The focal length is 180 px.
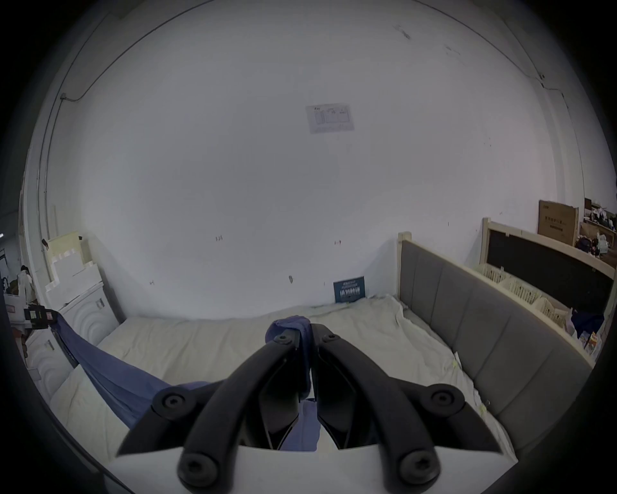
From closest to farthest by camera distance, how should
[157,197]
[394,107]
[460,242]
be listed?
[394,107], [157,197], [460,242]

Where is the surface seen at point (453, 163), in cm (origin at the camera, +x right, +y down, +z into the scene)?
(90.1, -52.4, 82.8)

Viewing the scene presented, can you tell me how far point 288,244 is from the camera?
0.92 m

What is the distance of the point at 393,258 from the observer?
3.140ft

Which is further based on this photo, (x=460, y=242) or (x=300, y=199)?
(x=460, y=242)

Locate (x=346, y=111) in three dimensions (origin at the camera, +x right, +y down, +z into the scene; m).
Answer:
(0.193, -0.690, 0.750)

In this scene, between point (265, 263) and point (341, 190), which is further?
point (265, 263)

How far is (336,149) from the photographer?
0.80m

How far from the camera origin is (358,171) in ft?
2.74

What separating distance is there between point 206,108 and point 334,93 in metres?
0.69

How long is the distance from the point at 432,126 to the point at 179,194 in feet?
4.95

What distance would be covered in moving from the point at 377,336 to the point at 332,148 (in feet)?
2.84

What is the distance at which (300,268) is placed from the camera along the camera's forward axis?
0.95 meters

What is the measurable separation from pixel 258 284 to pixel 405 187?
95.8cm

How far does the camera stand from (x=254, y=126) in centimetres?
75.6

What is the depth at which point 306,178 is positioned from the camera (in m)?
0.84

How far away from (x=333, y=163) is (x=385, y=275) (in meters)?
0.67

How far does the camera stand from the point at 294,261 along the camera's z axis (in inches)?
36.94

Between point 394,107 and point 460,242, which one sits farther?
point 460,242

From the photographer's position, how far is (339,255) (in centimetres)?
94.1

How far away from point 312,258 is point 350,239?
0.22m

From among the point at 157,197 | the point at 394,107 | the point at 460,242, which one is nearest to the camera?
the point at 394,107

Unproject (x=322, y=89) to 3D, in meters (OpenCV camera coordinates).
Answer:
(0.071, -0.811, 0.712)
